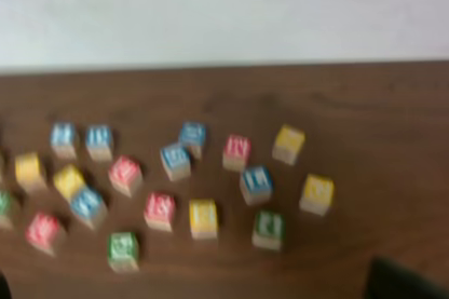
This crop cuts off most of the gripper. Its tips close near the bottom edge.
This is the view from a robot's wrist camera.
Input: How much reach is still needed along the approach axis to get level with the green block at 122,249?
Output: Approx. 9.6 in.
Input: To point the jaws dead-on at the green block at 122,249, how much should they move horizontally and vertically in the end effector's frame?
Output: 2.5 in left and 6.9 in down.
